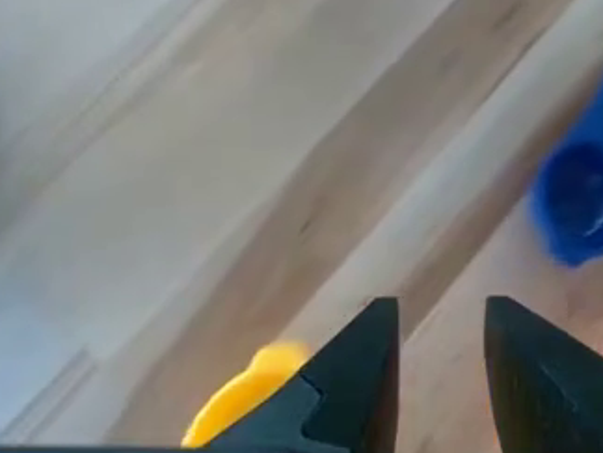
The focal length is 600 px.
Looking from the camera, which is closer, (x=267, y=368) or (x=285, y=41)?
(x=267, y=368)

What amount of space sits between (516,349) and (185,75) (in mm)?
219

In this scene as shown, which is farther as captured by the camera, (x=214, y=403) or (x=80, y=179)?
(x=80, y=179)

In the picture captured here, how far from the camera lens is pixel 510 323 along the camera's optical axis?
0.090m

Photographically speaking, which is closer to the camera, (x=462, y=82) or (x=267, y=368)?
(x=267, y=368)

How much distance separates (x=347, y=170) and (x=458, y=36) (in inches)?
3.43

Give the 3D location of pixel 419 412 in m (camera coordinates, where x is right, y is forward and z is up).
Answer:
(0.053, 0.264, -0.083)

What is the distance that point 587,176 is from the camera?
272 mm

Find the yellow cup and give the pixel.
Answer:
(250, 394)

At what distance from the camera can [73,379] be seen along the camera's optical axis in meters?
0.253

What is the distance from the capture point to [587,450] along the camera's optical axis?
6.0 cm

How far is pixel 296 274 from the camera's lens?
0.265 m

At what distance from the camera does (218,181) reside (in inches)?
10.44

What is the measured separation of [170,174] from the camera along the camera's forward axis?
0.865 feet

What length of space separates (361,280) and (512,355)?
0.185 meters

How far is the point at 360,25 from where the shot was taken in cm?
27.8

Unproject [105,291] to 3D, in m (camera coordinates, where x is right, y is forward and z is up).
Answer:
(-0.078, 0.257, -0.026)

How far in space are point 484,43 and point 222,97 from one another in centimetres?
12.8
